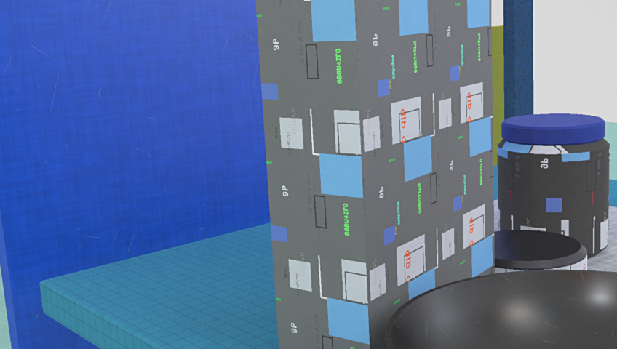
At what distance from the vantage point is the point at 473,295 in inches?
18.13

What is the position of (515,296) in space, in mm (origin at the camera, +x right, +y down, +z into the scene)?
(118, 69, 466)

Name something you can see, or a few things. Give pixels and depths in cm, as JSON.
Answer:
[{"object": "jar", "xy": [555, 177], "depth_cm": 62.3}]

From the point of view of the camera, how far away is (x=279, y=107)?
43.1 cm

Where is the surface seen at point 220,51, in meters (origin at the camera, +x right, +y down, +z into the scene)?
(-0.087, -0.121, 0.806)

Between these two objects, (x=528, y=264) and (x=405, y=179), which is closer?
(x=405, y=179)

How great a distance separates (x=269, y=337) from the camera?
0.526 m

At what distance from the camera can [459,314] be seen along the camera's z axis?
45.2 cm

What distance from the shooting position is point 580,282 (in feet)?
1.525

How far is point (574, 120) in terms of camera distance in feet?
2.123

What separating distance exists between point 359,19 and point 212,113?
16.94 inches

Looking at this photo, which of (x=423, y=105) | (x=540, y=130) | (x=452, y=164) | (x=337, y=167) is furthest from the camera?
(x=540, y=130)

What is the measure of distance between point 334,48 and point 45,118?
0.382 meters

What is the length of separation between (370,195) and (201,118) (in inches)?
16.33

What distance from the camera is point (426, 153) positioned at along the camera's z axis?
0.457 metres

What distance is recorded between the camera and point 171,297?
2.011 ft

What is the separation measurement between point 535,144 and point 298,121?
0.888 feet

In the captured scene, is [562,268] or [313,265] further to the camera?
[562,268]
